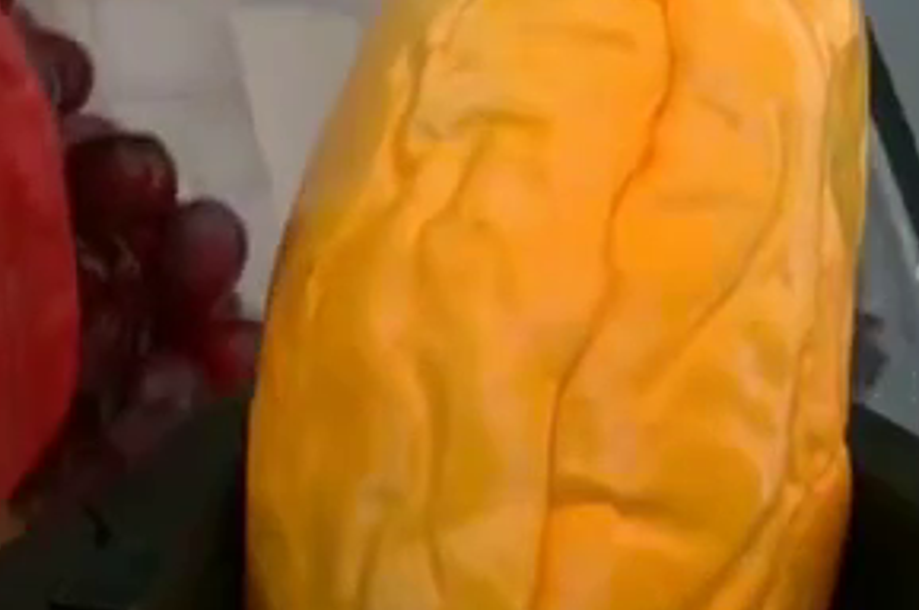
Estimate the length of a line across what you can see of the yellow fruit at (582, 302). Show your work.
Physical span ≈ 4.2 cm
Edge pixels: (274, 286), (849, 317)
Apparent span = √((849 − 274)² + (317 − 286)²) = 576 px
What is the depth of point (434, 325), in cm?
6.7
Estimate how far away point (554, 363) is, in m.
0.065
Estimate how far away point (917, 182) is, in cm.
156.7
